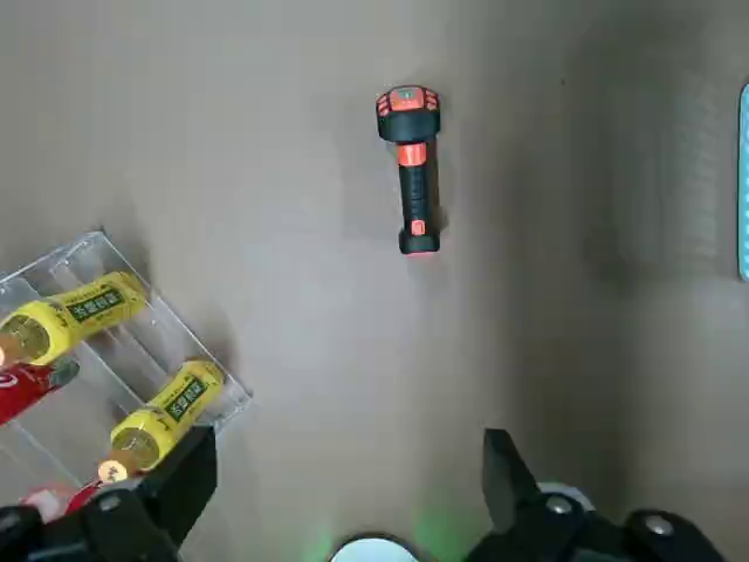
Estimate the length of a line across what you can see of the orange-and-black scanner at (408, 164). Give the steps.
Physical size ≈ 18.5 cm
Opposite edges: (408, 86), (408, 254)
Size in the image = 254 − 86 = 168 px
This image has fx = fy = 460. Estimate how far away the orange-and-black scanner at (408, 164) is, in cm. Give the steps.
Distance = focal length × physical size / size in the image = 460 × 18.5 / 168 = 50.7 cm
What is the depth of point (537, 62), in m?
0.534
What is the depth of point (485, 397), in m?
0.634
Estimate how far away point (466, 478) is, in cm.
66.4
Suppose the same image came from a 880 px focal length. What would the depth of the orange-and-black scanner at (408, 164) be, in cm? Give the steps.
Distance = focal length × physical size / size in the image = 880 × 18.5 / 168 = 96.9 cm
